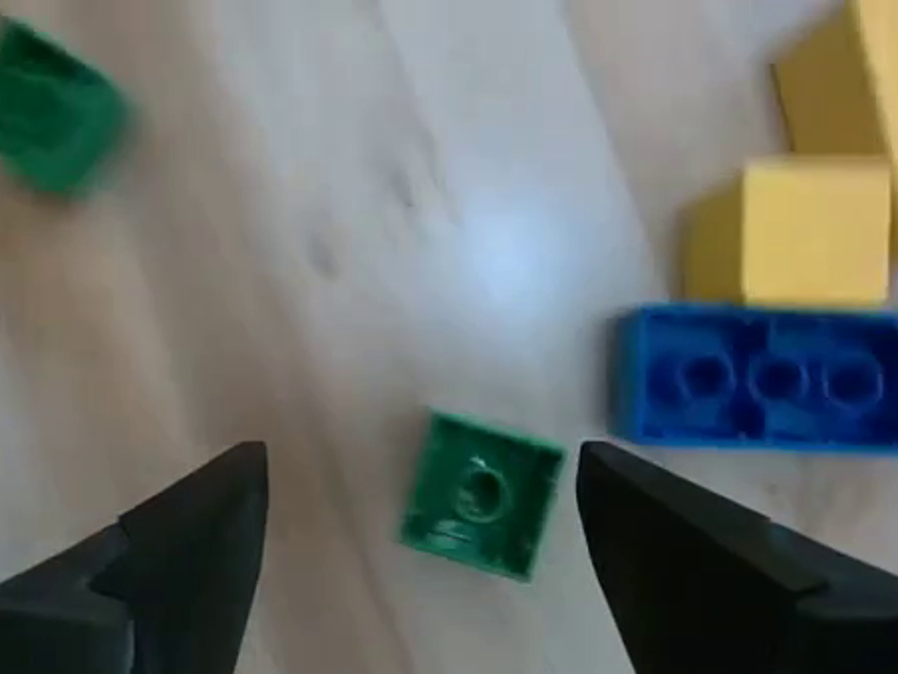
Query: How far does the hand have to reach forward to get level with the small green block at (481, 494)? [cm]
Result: 2.8 centimeters
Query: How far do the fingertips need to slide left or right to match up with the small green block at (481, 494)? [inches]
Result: 0.6 inches to the right
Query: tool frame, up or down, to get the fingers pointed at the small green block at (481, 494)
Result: down
